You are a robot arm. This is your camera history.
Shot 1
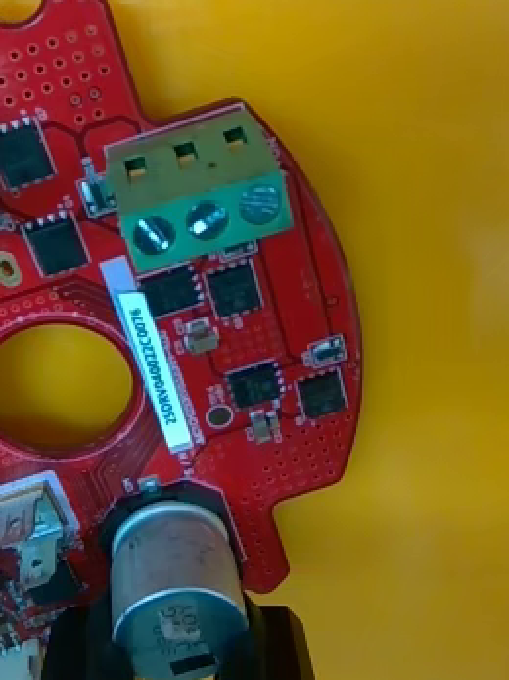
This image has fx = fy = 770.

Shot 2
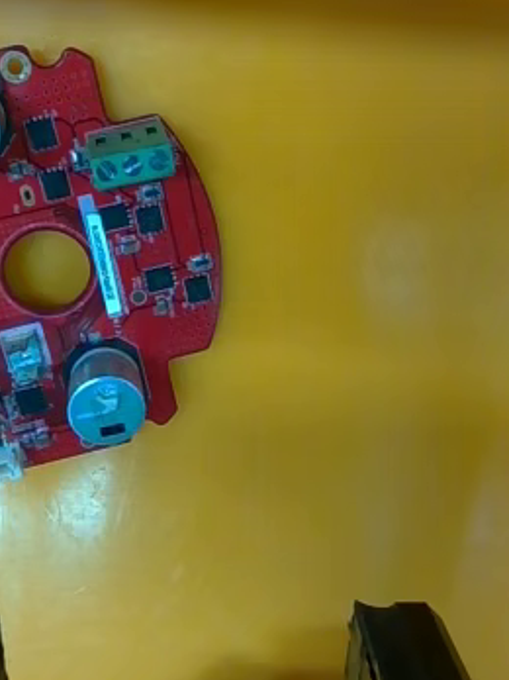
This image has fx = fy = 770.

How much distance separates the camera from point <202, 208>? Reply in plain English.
161mm from the camera.
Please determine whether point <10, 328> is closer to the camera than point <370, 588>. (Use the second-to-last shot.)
yes
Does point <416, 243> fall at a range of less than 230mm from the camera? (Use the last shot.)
yes
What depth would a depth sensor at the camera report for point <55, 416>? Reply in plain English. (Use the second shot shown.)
About 176mm.
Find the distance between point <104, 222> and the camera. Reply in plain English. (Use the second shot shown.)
The depth is 157mm.
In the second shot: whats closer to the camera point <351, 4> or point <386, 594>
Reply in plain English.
That's point <351, 4>.
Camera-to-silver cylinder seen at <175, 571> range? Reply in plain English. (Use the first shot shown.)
The depth is 92mm.
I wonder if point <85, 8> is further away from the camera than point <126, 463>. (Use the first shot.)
no
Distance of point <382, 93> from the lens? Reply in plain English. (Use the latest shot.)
Approximately 156mm.
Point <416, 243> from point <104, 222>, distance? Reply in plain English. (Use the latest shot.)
roughly 68mm
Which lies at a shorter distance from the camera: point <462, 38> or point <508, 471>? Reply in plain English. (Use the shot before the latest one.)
Point <462, 38> is closer.
